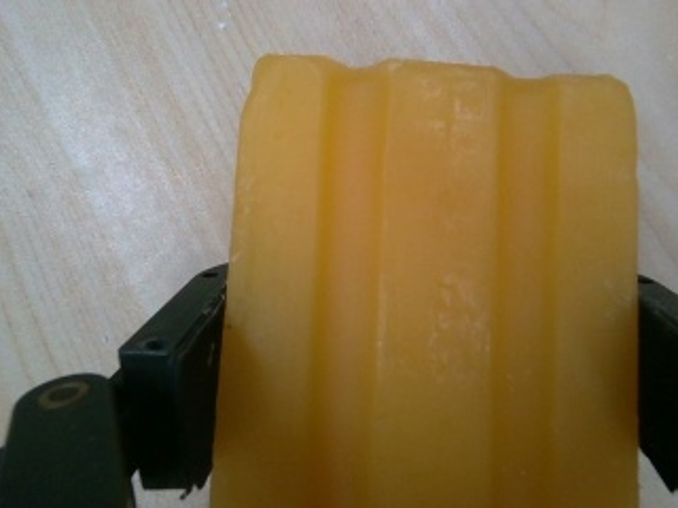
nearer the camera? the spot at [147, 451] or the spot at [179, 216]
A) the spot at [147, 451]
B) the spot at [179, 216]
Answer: A) the spot at [147, 451]
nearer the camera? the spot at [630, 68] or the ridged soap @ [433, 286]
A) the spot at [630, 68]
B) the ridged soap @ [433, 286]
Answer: B) the ridged soap @ [433, 286]
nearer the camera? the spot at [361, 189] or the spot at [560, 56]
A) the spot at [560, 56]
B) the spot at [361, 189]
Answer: B) the spot at [361, 189]
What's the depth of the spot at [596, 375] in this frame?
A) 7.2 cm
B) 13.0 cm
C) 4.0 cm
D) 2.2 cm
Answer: A) 7.2 cm
